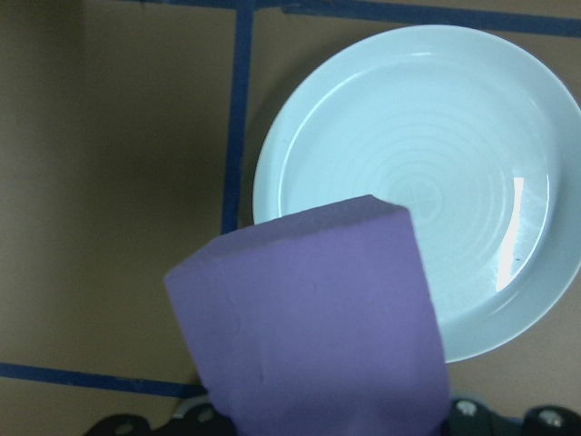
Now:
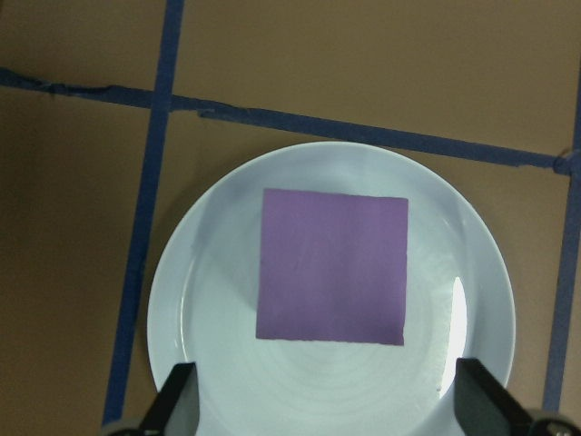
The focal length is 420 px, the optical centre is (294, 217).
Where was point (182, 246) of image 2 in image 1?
[278, 141]
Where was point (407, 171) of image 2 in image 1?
[494, 51]
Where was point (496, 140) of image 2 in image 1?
out of view
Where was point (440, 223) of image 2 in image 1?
[526, 104]
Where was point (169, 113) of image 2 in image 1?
[254, 13]
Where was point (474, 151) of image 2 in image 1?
[563, 26]
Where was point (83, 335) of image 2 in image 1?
[197, 226]
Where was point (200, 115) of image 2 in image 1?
[284, 12]
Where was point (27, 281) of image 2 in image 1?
[144, 181]
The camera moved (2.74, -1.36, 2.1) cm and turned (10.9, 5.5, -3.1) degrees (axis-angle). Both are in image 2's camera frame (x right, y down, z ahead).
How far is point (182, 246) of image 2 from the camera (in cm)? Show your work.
Match in image 1: (278, 141)
Lens distortion: small
With the camera's turn undone = (278, 141) rotated by (-10.9, -5.5, 3.1) degrees = (240, 220)
Disparity in x = 240 - 182 = 58 px
Pixels from centre = 240 - 294 = -54 px
Depth = (focal length × move right - pixels from centre × move ahead) / disparity = (420 × 2.74 - (-54) × 2.1) / 58 = (1150.8 - (-113.4)) / 58 = 1264.2 / 58 = 21.8 cm
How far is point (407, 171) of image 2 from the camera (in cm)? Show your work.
Match in image 1: (494, 51)
Lens distortion: small
With the camera's turn undone = (494, 51) rotated by (-10.9, -5.5, 3.1) degrees = (444, 151)
Disparity in x = 444 - 407 = 37 px
Pixels from centre = 444 - 294 = 150 px
Depth = (focal length × move right - pixels from centre × move ahead) / disparity = (420 × 2.74 - 150 × 2.1) / 37 = (1150.8 - 315) / 37 = 835.8 / 37 = 22.6 cm
